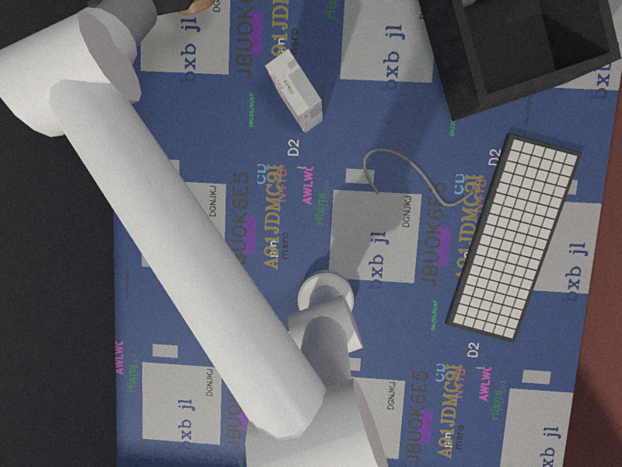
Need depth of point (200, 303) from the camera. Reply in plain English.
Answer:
10.4 in from the camera.
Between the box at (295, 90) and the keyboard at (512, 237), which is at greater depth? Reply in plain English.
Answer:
The keyboard, it's more distant.
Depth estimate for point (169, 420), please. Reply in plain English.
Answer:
Roughly 29.0 in from the viewpoint.
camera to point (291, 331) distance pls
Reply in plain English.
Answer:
Looks like 19.4 in.
